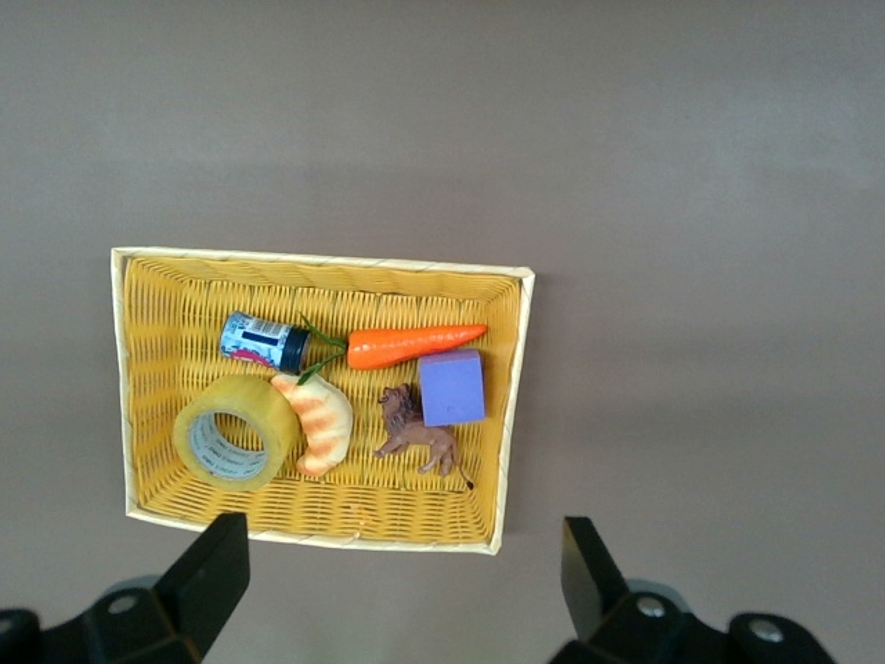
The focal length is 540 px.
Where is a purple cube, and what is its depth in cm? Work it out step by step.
Location: (452, 397)
Endpoints: (448, 352), (455, 423)
Span in pixels = sqrt((455 - 448)**2 + (423 - 352)**2) = 71 px
Real span ~ 6.9 cm
Depth = focal length * real span / span in pixels = 540 * 6.9 / 71 = 52.5 cm
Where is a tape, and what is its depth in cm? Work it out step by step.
Location: (228, 466)
Endpoints: (196, 475), (278, 393)
Span in pixels = sqrt((278 - 196)**2 + (475 - 393)**2) = 116 px
Real span ~ 12.0 cm
Depth = focal length * real span / span in pixels = 540 * 12.0 / 116 = 55.9 cm
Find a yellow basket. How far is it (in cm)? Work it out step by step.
Location: (176, 296)
Endpoints: (120, 391), (514, 411)
Span in pixels = sqrt((514 - 120)**2 + (411 - 391)**2) = 395 px
Real span ~ 38.4 cm
Depth = focal length * real span / span in pixels = 540 * 38.4 / 395 = 52.5 cm
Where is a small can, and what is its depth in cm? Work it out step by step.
Location: (250, 339)
Endpoints: (223, 331), (306, 353)
Span in pixels = sqrt((306 - 223)**2 + (353 - 331)**2) = 86 px
Real span ~ 8.2 cm
Depth = focal length * real span / span in pixels = 540 * 8.2 / 86 = 51.5 cm
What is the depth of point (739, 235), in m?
0.544
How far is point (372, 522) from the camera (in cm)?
55.8
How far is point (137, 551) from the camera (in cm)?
62.0
